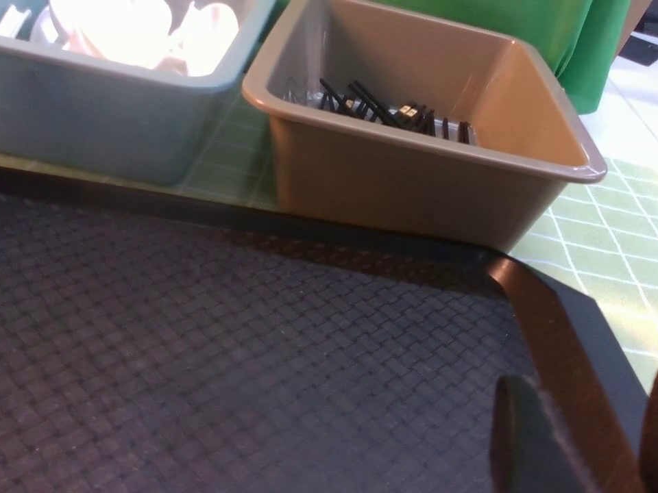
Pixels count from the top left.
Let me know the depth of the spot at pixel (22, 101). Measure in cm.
39.0 centimeters

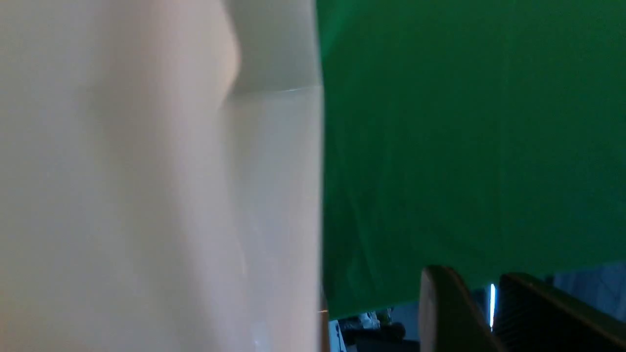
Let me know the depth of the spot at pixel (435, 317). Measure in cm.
9.1 centimeters

